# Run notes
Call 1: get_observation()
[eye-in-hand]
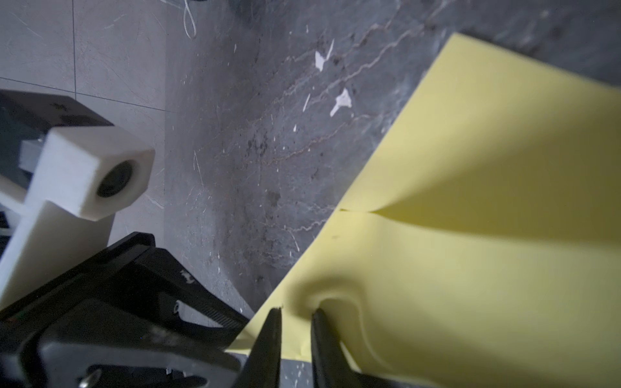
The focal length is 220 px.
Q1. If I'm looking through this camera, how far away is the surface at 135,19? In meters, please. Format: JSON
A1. {"value_m": 0.554}

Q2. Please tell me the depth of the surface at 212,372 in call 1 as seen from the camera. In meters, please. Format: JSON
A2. {"value_m": 0.102}

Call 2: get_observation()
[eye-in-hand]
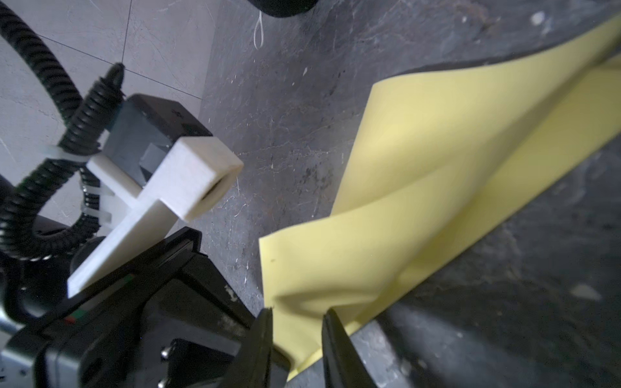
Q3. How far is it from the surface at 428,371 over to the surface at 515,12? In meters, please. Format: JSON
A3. {"value_m": 0.121}

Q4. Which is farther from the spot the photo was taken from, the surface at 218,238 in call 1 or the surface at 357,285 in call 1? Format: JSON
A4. {"value": "surface at 218,238 in call 1"}

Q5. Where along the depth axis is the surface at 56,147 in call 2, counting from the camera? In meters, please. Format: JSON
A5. {"value_m": 0.097}

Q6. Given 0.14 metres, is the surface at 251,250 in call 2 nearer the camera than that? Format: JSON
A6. {"value": false}

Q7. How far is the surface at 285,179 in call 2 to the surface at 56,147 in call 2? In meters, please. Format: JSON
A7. {"value_m": 0.127}

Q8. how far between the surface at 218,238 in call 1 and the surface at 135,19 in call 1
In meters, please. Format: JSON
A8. {"value_m": 0.663}

